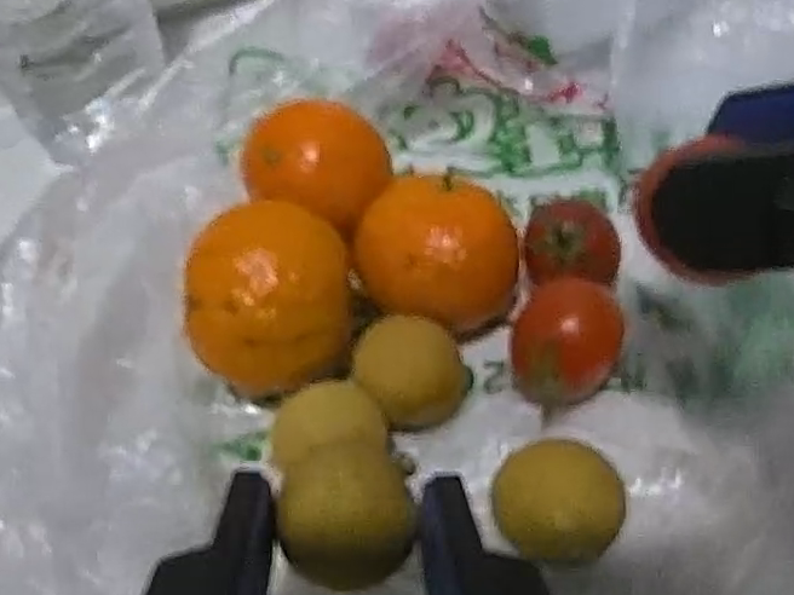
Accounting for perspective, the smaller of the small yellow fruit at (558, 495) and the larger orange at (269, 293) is the small yellow fruit.
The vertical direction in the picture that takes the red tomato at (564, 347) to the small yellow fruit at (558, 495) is down.
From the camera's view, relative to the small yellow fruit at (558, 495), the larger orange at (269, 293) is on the left.
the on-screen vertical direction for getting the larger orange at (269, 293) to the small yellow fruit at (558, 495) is down
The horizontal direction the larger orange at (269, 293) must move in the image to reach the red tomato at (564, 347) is right.
